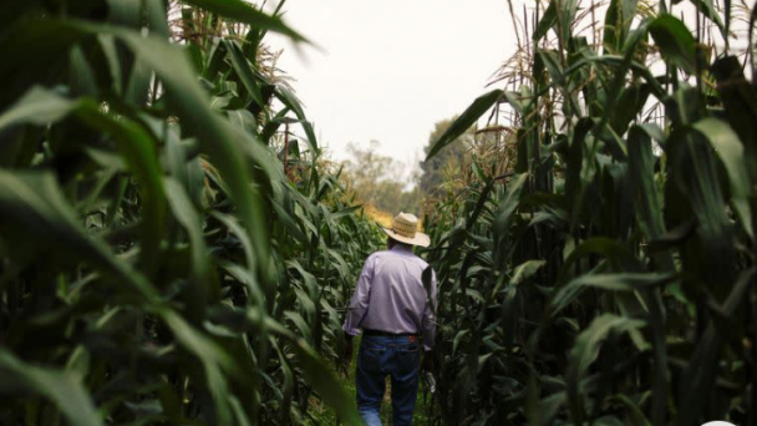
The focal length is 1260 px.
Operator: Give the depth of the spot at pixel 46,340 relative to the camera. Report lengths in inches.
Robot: 162.2
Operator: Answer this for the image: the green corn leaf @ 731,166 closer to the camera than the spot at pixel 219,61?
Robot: yes
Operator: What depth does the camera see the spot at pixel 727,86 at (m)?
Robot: 4.600
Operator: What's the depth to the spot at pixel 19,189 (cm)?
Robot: 381.5
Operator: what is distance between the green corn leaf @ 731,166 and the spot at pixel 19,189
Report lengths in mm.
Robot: 2341
